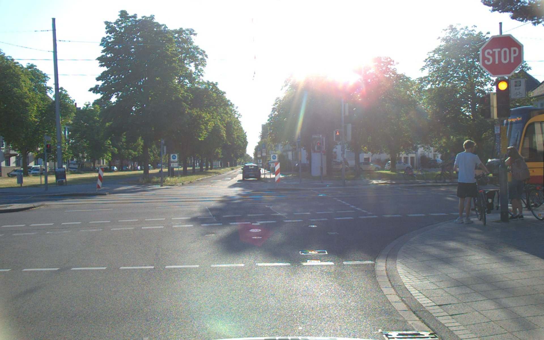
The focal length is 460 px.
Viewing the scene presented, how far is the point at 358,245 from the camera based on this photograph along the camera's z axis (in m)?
8.63

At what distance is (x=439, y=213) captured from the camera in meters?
12.8

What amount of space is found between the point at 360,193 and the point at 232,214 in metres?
7.77

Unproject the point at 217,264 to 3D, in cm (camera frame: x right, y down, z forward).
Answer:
(-91, 143, 707)

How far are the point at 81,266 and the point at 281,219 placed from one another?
242 inches

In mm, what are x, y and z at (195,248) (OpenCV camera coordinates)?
(-1506, 1432, 8484)

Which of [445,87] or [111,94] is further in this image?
[111,94]

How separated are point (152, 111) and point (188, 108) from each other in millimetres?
9933

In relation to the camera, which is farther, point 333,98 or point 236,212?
point 333,98

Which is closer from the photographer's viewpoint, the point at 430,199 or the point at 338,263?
the point at 338,263

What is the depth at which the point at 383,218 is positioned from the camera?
39.8 ft

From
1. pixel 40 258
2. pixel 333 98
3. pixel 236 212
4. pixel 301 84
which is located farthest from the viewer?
pixel 301 84

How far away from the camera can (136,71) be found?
36349mm

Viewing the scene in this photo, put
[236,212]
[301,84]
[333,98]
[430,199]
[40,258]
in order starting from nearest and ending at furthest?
[40,258], [236,212], [430,199], [333,98], [301,84]

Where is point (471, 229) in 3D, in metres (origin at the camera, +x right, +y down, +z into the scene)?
(4.15, 1.25, 9.73)

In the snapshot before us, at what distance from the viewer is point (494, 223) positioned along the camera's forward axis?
400 inches

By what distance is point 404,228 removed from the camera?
417 inches

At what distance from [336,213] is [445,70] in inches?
1074

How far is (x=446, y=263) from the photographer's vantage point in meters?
6.79

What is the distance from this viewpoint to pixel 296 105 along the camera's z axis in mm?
43411

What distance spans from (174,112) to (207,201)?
816 inches

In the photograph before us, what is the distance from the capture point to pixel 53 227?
1145cm

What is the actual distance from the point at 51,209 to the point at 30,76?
52.7 m
